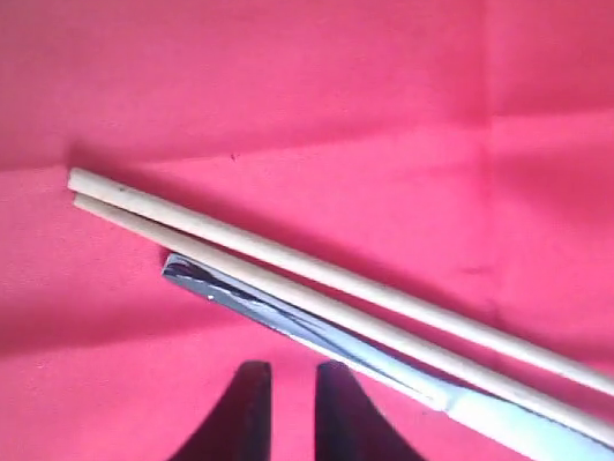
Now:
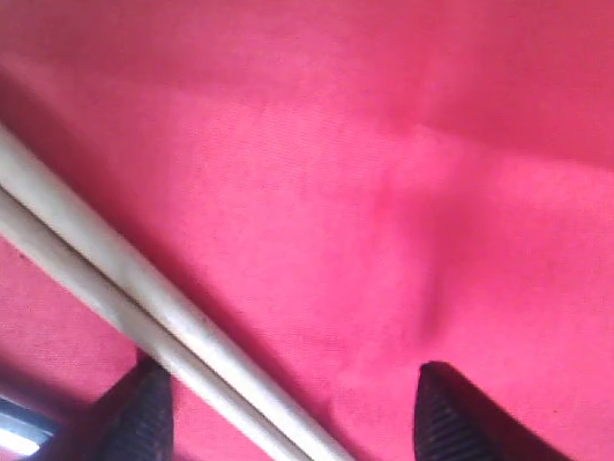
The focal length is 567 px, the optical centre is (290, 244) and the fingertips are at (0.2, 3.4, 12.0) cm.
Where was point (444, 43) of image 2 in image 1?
[492, 62]
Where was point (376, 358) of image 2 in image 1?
[522, 274]
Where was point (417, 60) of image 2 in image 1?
[478, 79]
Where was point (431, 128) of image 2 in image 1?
[503, 116]
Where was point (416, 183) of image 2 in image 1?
[506, 150]
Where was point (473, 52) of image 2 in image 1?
[514, 61]
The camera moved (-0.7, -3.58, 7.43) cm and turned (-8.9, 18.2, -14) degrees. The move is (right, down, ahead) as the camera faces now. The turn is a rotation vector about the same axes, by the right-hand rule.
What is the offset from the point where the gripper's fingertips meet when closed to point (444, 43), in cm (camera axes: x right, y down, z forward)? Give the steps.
Same point in image 1: (492, 62)
Lens distortion: small
With the camera's turn undone = (492, 62) rotated by (8.9, -18.2, 14) degrees = (358, 10)
Parallax in x = 358 - 444 = -86 px
Pixels from centre = 358 - 290 = 68 px
Depth = (focal length · move right - pixels from centre · move ahead) / parallax = (567 · (-0.7) - 68 · 7.43) / (-86) = (-396.9 - 505.24) / (-86) = -902.14 / (-86) = 10.5 cm
Right of the camera = (x - centre x) · depth / focal length = (444 - 290) · 10.5 / 567 = 2.9 cm
Down from the camera = (y - centre y) · depth / focal length = (43 - 244) · 10.5 / 567 = -3.7 cm
Offset = (right, down, depth) - fingertips = (2.9, -3.7, 10.5) - (0.2, 3.4, 12.0) = (2.7, -7.1, -1.5) cm
Between the fingers? no
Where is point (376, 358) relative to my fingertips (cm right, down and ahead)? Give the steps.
Same point in image 1: (522, 274)
Lens distortion: small
With the camera's turn undone = (522, 274) rotated by (8.9, -18.2, 14) degrees = (329, 217)
Parallax in y = 217 - 358 = -141 px
Pixels from centre = 217 - 244 = -27 px
Depth = (focal length · move down - pixels from centre · move ahead) / parallax = (567 · (-3.58) - (-27) · 7.43) / (-141) = (-2029.86 - (-200.61)) / (-141) = -1829.25 / (-141) = 13.0 cm
Right of the camera = (x - centre x) · depth / focal length = (376 - 290) · 13.0 / 567 = 2.0 cm
Down from the camera = (y - centre y) · depth / focal length = (358 - 244) · 13.0 / 567 = 2.6 cm
Offset = (right, down, depth) - fingertips = (2.0, 2.6, 13.0) - (0.2, 3.4, 12.0) = (1.8, -0.8, 1.0) cm
Between the fingers? maybe
